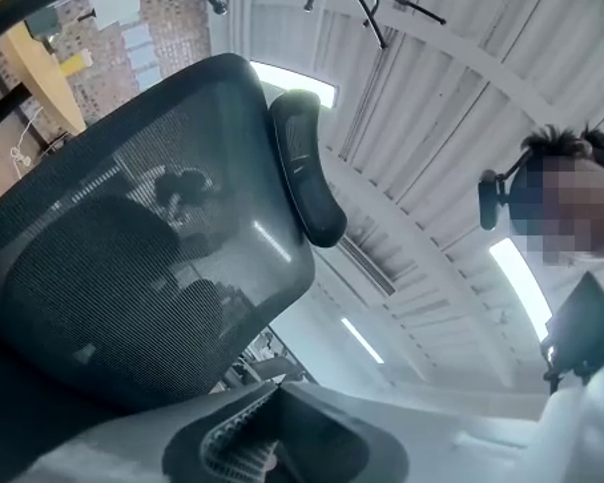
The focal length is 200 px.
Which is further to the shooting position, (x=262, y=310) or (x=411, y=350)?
(x=411, y=350)

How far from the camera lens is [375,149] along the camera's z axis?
2091mm

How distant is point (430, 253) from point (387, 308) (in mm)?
1508

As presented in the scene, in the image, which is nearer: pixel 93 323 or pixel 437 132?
pixel 93 323

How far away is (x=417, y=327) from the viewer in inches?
110.96

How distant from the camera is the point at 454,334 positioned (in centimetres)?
227.6

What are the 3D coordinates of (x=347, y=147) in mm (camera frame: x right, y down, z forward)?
(546, -1111, 2324)

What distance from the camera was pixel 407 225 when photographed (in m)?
2.18

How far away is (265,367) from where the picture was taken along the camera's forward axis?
62.55 inches

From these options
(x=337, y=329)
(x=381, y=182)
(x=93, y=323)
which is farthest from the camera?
(x=337, y=329)

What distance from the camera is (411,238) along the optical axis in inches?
83.63

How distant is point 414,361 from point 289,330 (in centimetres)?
243.9

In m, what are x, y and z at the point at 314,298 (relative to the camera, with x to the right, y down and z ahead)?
(0.287, 1.209, 4.165)

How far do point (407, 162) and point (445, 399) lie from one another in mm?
3147

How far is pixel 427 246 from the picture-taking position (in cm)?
207.4

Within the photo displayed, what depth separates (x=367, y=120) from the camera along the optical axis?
1.97 meters

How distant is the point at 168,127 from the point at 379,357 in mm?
3916
